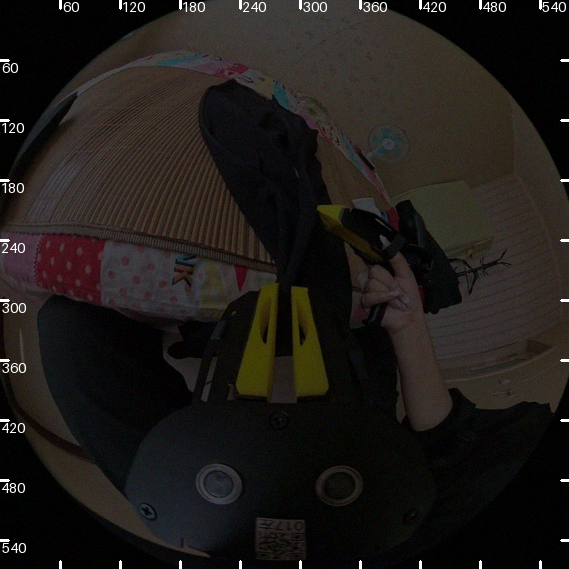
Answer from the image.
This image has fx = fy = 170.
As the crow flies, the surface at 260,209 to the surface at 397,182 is two hundred fifty-three centimetres.
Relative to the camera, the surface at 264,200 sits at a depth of twenty-five centimetres.
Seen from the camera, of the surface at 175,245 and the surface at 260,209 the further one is the surface at 260,209.
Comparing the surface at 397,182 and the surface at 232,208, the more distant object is the surface at 397,182.
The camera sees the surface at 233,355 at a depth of seven centimetres.
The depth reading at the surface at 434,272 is forty-eight centimetres.
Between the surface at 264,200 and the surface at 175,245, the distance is fifteen centimetres.
